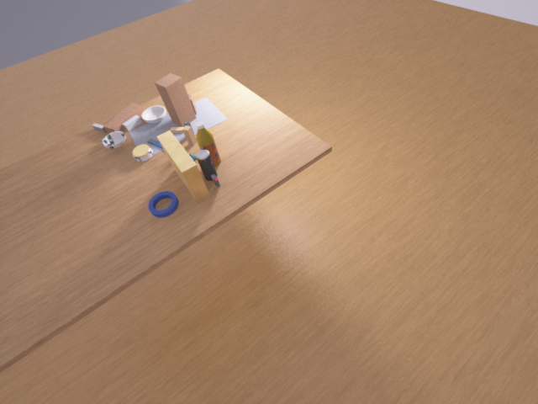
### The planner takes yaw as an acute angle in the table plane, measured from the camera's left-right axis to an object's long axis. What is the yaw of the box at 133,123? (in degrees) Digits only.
53

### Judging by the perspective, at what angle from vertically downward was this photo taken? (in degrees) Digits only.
36

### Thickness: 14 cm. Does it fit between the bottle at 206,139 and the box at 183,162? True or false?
False.

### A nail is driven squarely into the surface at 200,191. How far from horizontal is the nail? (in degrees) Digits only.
0

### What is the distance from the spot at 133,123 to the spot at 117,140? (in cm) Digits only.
12

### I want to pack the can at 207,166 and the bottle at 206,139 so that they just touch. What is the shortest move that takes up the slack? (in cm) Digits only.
3

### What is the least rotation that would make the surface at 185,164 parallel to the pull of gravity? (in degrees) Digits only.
89

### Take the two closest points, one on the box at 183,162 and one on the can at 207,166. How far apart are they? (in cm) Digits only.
3

